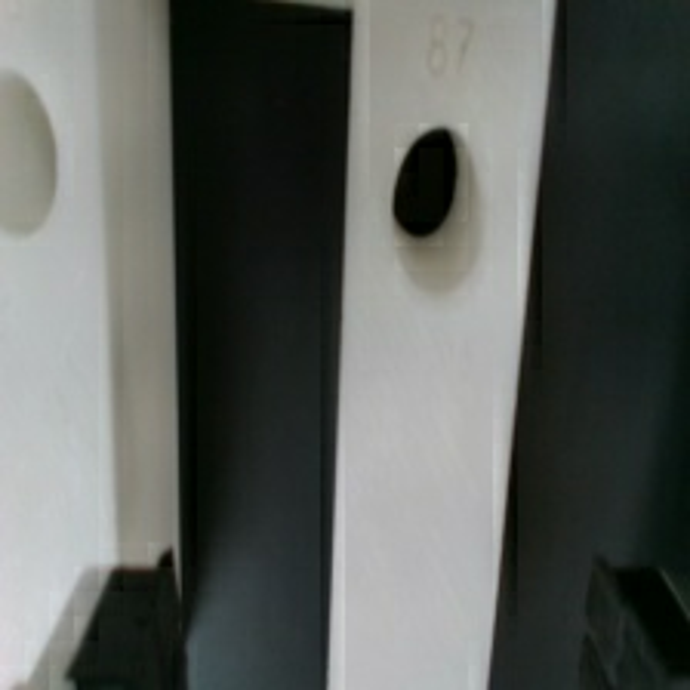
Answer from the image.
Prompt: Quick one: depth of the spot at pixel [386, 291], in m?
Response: About 0.082m.

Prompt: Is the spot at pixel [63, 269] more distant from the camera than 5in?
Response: No.

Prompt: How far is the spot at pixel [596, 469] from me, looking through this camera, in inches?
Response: 4.6in.

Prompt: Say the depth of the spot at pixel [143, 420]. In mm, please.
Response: 102mm.

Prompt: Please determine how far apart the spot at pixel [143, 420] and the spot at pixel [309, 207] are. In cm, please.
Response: That's roughly 4.4cm.

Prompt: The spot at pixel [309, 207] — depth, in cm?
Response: Maybe 11.0cm.

